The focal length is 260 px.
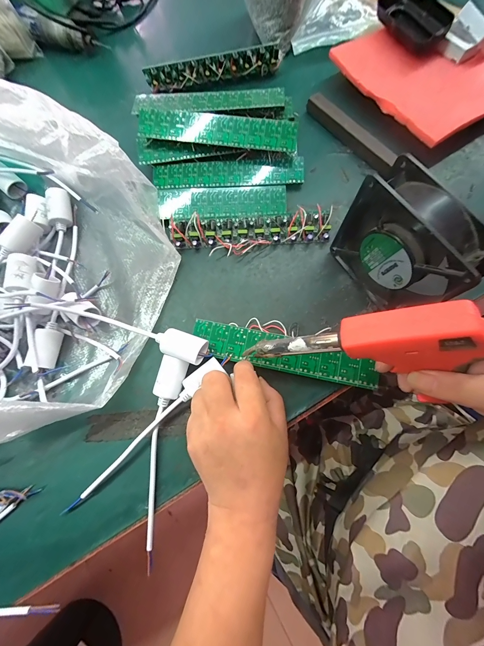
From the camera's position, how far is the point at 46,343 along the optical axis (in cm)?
29.1

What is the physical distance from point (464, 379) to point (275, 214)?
26.1 cm

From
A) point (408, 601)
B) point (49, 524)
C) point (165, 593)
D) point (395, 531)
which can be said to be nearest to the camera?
point (408, 601)

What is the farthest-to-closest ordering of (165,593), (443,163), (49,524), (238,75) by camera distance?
(165,593) > (238,75) > (443,163) > (49,524)

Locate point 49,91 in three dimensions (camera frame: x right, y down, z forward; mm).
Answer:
(-365, -437, 488)

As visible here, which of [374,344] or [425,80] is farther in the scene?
[425,80]

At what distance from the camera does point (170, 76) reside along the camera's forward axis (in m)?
0.396

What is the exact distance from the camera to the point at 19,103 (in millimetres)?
187

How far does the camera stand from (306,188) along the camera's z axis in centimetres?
35.3

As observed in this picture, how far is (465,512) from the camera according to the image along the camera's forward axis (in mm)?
210

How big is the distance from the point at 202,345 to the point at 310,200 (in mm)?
246

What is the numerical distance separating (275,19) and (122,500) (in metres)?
0.674

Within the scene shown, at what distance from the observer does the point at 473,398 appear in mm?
190

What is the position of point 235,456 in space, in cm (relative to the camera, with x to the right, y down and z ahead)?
(-0.6, 10.9, 21.0)

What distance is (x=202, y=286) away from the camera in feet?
1.070

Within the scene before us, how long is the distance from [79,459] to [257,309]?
256mm

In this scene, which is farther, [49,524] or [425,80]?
[425,80]

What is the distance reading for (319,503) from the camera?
33.8 centimetres

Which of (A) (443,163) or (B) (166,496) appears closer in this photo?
(B) (166,496)

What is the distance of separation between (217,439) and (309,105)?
0.461 metres

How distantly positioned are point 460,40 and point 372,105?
0.134 metres

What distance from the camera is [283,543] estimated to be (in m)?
0.366

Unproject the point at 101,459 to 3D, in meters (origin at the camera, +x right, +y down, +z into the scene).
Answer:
(-0.150, 0.146, 0.277)
